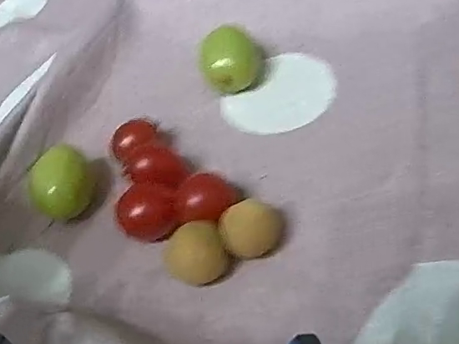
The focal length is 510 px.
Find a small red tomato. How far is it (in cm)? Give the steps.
Location: (145, 212)
Edge pixels: (115, 212), (175, 212)
Span in the image = 175 − 115 = 60 px
True span ≈ 2.9 cm
Depth = focal length × true span ÷ span in the image = 510 × 2.9 ÷ 60 = 24.6 cm
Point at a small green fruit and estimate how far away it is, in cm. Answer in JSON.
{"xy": [229, 53], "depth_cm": 28.5}
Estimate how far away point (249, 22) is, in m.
0.33
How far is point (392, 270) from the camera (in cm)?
18.6
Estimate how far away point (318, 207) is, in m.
0.23
